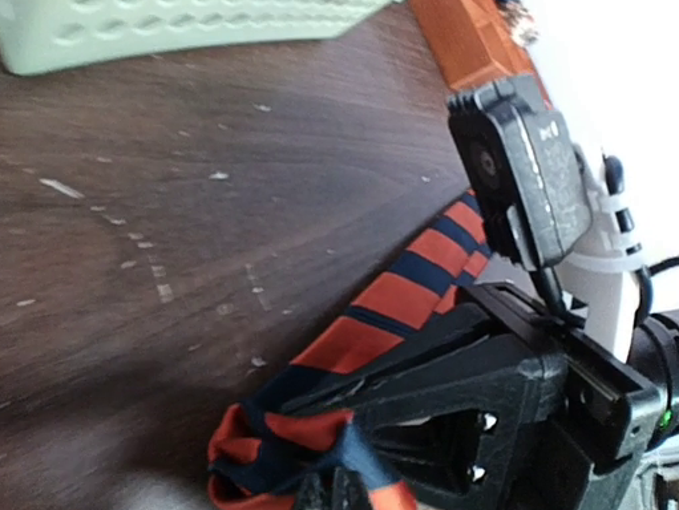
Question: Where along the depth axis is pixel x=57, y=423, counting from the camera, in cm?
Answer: 9.6 cm

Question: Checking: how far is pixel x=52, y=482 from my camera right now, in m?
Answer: 0.089 m

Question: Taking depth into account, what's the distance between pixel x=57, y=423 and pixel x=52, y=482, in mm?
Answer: 16 mm

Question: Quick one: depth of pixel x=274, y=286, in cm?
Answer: 16.6 cm

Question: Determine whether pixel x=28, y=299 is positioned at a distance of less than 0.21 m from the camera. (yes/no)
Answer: yes

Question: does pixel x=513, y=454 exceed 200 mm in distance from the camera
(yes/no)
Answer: no

